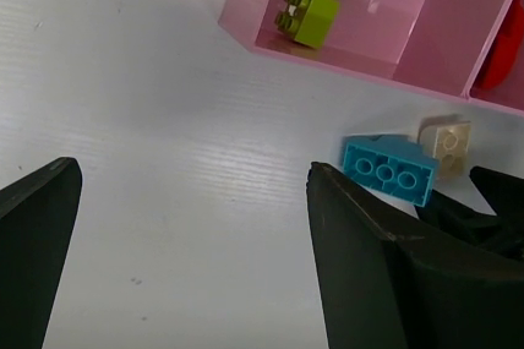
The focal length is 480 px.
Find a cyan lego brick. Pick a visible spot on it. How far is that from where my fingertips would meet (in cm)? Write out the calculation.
Where the fingertips would meet: at (187, 170), depth ≈ 14.9 cm
Cyan lego brick: at (391, 164), depth ≈ 35.2 cm
Ahead = object depth − fingertip depth = 35.2 − 14.9 = 20.3 cm
Right of the fingertips ≈ 14.1 cm
Down from the fingertips ≈ 1.8 cm
Straight-line distance = √(ahead² + right² + down²) = √(20.3² + 14.1² + 1.8²) = 24.8 cm
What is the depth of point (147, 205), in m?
0.360
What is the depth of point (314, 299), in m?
0.435
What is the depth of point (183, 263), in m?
0.387
